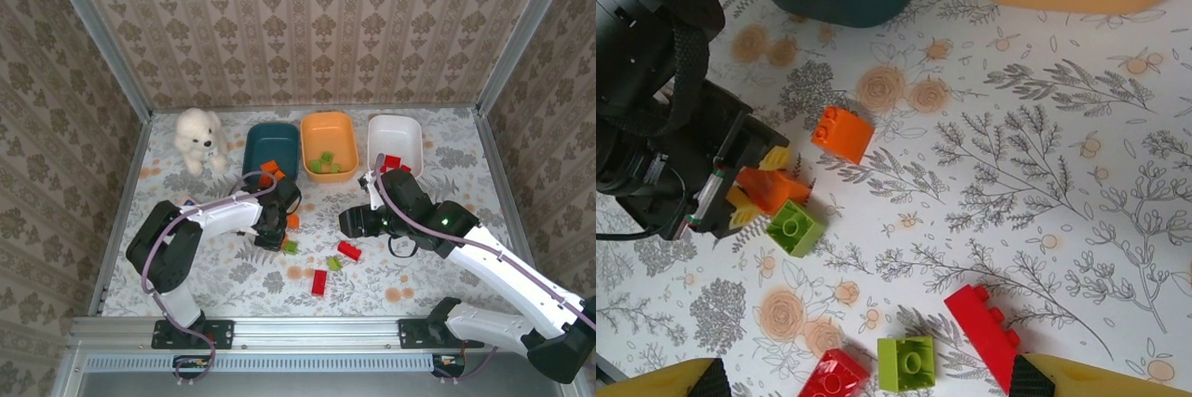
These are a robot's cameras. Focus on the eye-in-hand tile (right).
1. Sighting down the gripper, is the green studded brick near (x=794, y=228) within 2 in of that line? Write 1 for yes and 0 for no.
0
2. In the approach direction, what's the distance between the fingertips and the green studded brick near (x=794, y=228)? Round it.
The green studded brick near (x=794, y=228) is 9 in ahead.
